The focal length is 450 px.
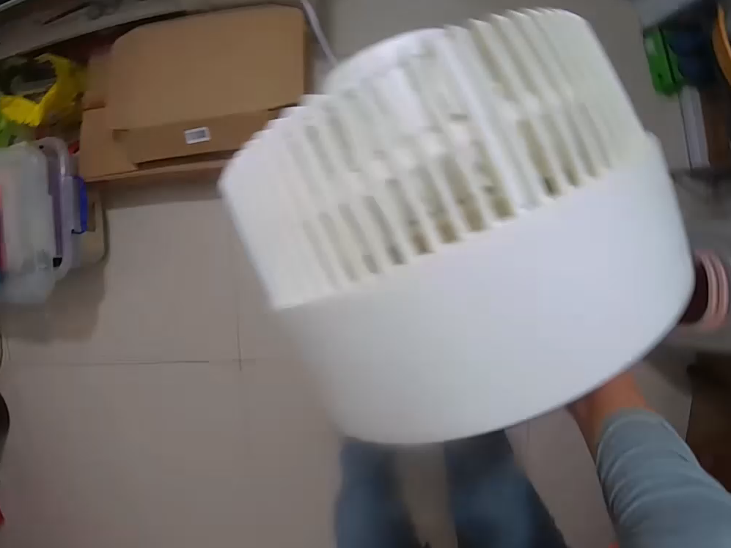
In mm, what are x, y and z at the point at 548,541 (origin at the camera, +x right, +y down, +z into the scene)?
(229, 337, 462)

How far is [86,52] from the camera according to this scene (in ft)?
2.713

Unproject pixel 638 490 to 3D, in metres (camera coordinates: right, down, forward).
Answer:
(0.164, 0.130, 0.213)

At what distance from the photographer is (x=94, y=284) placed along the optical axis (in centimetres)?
106.5

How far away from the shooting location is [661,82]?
1.079 meters

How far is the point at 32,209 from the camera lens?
714 mm

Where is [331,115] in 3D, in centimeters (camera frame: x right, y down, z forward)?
(-1.2, -5.6, 15.2)

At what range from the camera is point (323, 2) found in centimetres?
102.7

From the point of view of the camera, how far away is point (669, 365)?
136.0cm

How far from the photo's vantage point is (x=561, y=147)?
0.471 feet

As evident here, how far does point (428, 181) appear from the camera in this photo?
0.147 metres

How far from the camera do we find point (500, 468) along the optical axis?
2.131ft
